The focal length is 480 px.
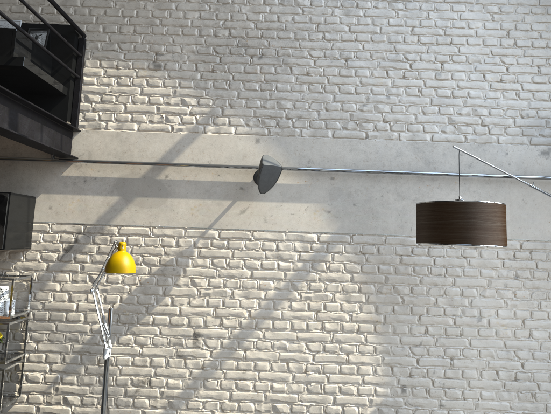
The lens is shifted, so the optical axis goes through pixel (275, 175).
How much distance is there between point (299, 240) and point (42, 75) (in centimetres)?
231

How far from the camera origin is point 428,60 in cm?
406

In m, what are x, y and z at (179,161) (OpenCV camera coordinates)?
(-0.79, -0.12, 3.94)

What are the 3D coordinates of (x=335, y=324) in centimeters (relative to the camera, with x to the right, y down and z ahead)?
(47, 117, 377)

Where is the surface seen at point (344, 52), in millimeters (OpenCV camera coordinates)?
(585, -1050, 4060)

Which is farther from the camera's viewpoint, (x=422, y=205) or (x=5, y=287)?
(x=5, y=287)

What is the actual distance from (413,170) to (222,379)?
2.26 m

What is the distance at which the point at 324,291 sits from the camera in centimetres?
380

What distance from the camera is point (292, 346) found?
3.75 metres

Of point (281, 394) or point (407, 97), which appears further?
point (407, 97)

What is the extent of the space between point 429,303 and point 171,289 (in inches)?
81.0

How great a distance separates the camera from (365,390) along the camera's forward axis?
12.1ft

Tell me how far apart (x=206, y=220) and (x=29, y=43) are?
6.18 feet

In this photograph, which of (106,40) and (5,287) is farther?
(106,40)

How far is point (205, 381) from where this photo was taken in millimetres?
3715

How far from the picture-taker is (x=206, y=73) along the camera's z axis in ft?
13.2

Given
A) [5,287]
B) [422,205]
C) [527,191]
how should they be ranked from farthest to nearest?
[527,191]
[5,287]
[422,205]

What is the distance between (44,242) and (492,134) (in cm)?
378

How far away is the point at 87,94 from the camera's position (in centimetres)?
402

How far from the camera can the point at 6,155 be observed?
155 inches

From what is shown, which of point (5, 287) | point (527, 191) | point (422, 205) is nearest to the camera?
point (422, 205)

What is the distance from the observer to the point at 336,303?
12.4 feet

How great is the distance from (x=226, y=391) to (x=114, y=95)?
2565 mm
